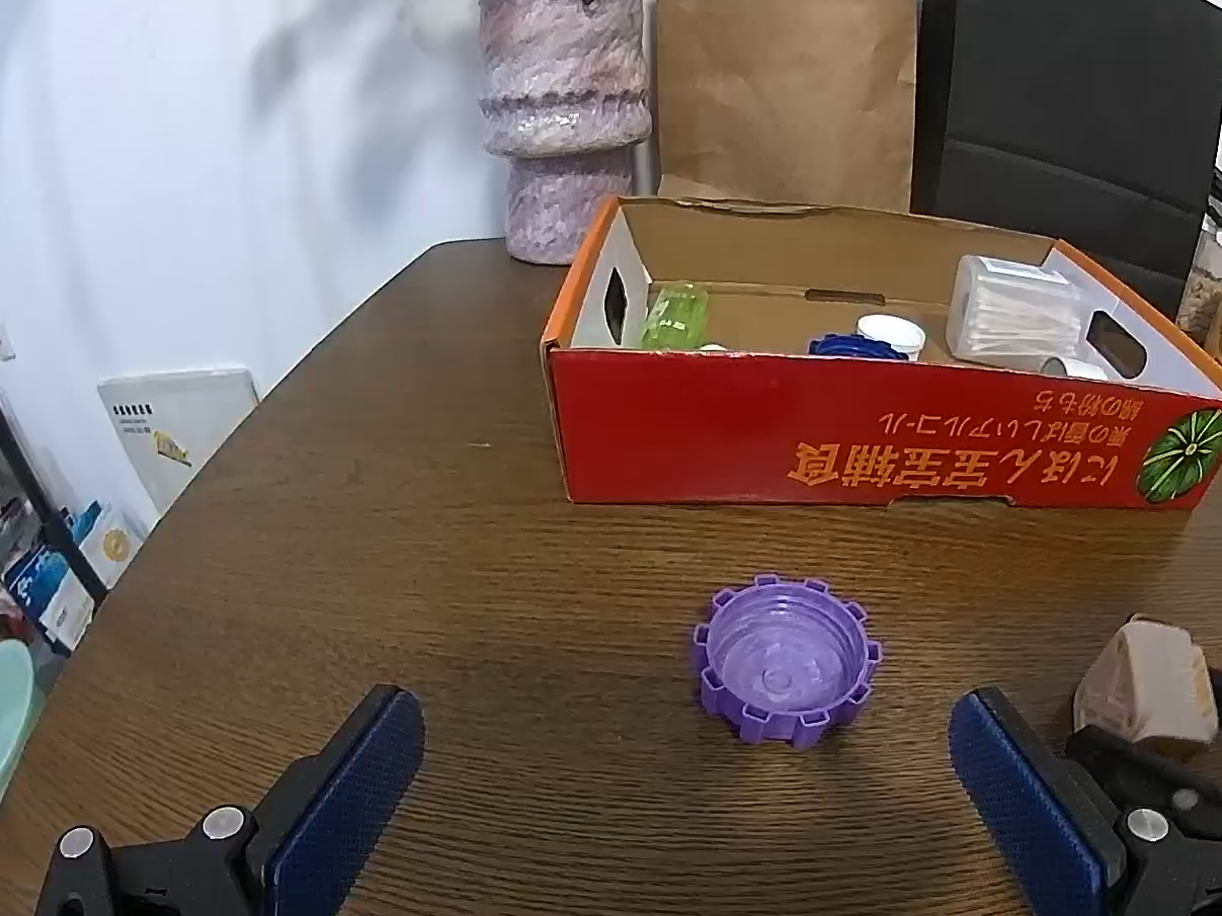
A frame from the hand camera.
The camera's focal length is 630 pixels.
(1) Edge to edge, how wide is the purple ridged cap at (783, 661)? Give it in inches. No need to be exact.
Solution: I'd say 2in.
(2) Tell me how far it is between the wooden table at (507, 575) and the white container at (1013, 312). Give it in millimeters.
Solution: Roughly 309mm in a straight line.
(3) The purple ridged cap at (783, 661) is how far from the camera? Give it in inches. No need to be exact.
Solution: It's 7in away.
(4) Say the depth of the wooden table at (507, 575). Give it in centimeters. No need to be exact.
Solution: Roughly 22cm.
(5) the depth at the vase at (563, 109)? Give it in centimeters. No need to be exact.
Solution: Around 36cm.
